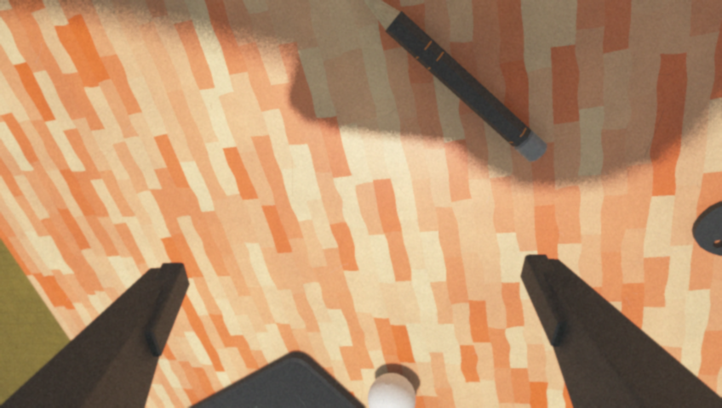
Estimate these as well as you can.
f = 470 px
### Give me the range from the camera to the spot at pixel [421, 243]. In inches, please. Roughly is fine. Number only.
9

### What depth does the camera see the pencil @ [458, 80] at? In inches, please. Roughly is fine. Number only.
7

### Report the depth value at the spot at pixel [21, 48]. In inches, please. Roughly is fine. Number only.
9

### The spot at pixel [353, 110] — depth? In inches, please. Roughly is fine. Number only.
8

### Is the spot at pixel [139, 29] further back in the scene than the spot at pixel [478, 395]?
No.

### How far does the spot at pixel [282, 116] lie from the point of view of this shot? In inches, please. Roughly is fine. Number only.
9

